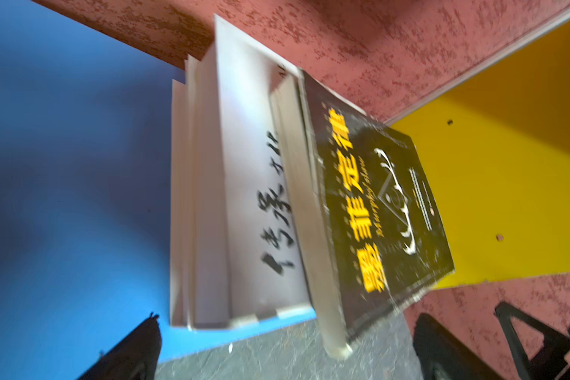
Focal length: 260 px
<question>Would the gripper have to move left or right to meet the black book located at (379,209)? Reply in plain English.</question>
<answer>Relative to my fingers, the black book located at (379,209) is on my right.</answer>
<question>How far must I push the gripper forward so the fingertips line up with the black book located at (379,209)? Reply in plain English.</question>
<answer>Along the gripper's pointing direction, the black book located at (379,209) lies ahead of the fingertips by 9.5 centimeters.</answer>
